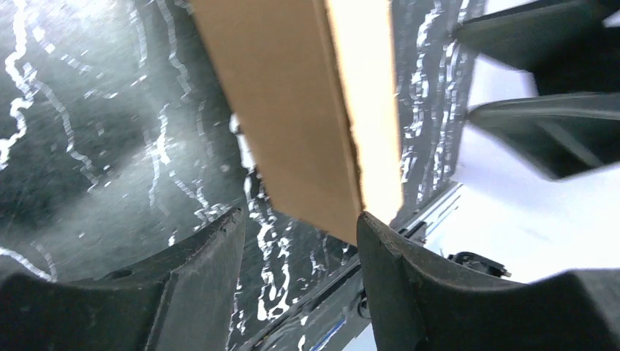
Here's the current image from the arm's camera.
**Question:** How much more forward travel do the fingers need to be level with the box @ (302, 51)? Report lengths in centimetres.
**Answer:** Something like 5.5 centimetres.

